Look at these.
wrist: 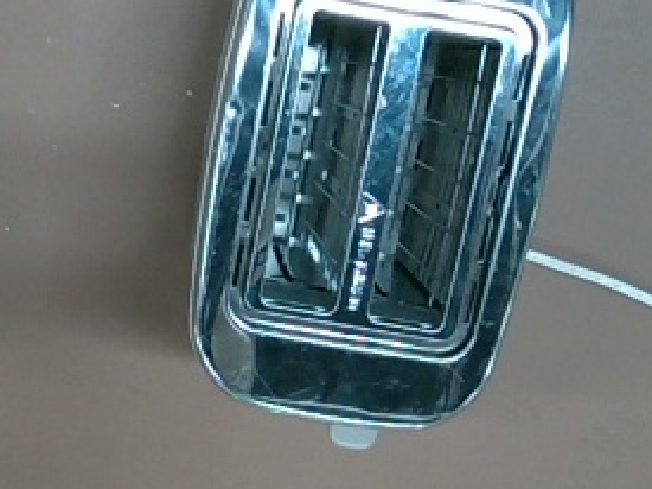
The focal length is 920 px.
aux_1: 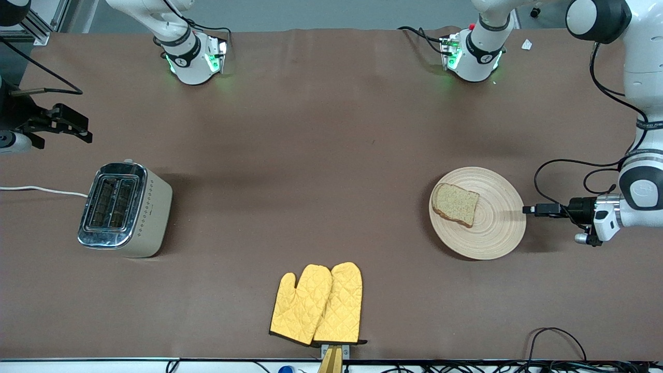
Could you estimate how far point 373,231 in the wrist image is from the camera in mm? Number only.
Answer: 437
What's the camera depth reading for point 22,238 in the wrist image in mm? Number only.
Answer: 593
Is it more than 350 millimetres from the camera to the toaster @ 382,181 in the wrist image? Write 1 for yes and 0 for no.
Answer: 1
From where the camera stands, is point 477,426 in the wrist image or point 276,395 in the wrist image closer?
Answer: point 276,395 in the wrist image
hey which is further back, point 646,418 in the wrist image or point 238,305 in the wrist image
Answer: point 646,418 in the wrist image
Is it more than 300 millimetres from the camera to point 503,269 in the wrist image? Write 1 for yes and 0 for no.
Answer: 1
